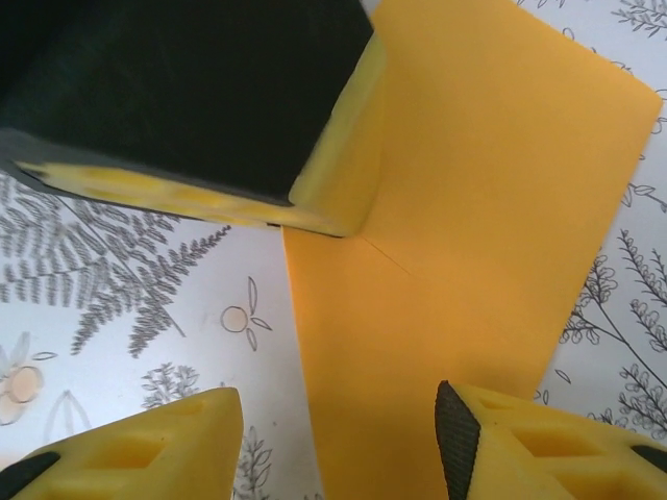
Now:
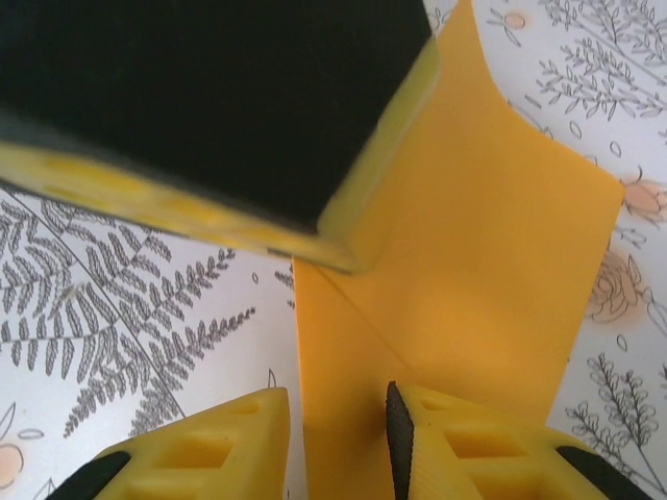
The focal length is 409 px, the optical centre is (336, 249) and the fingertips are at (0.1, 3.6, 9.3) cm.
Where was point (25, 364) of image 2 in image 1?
[30, 298]
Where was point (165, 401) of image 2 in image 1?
[158, 315]
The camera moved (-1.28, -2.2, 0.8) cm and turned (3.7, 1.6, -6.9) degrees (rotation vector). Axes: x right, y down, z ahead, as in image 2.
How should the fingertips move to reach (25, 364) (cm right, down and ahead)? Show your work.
Same point in image 1: (30, 298)
Lens distortion: small
Without the rotation = (30, 298) rotated by (-3.7, -1.6, 6.9) degrees = (4, 287)
Disparity in y = 287 - 364 = -77 px
Pixels from centre = 287 - 249 = 38 px
Depth = (focal length * move down - pixels from centre * move ahead) / disparity = (409 * (-2.2) - 38 * 0.8) / (-77) = (-899.8 - 30.4) / (-77) = -930.2 / (-77) = 12.1 cm
Right of the camera ≈ -9.4 cm
Down from the camera ≈ 3.4 cm
Offset = (right, down, depth) - fingertips = (-9.4, 3.4, 12.1) - (0.1, 3.6, 9.3) = (-9.5, -0.2, 2.8) cm
Is that point where the fingertips would close? no
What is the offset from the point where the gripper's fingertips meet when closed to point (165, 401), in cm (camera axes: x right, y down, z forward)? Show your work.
Same point in image 1: (158, 315)
Lens distortion: small
Without the rotation = (158, 315) rotated by (-3.7, -1.6, 6.9) degrees = (134, 320)
Disparity in y = 320 - 401 = -81 px
Pixels from centre = 320 - 249 = 71 px
Depth = (focal length * move down - pixels from centre * move ahead) / disparity = (409 * (-2.2) - 71 * 0.8) / (-81) = (-899.8 - 56.8) / (-81) = -956.6 / (-81) = 11.8 cm
Right of the camera = (x - centre x) * depth / focal length = (165 - 336) * 11.8 / 409 = -4.9 cm
Down from the camera = (y - centre y) * depth / focal length = (401 - 249) * 11.8 / 409 = 4.4 cm
Offset = (right, down, depth) - fingertips = (-4.9, 4.4, 11.8) - (0.1, 3.6, 9.3) = (-5.0, 0.8, 2.5) cm
Is that point where the fingertips would close? no
